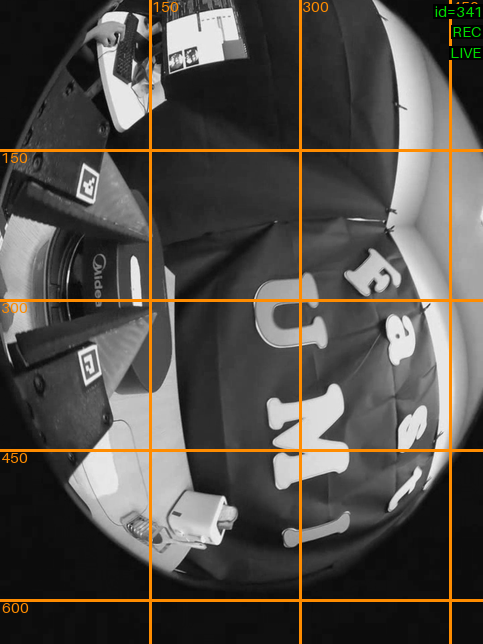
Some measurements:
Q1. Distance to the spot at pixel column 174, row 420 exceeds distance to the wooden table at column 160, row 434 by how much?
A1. Roughly 0.109 meters farther from the camera.

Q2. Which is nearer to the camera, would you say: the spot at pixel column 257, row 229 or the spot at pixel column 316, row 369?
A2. the spot at pixel column 316, row 369

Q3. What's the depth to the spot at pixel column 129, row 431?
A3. Approximately 0.354 meters.

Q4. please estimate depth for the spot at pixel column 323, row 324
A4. It's about 0.686 meters away.

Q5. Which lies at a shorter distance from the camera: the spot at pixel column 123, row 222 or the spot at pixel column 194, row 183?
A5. The spot at pixel column 123, row 222 sits closer.

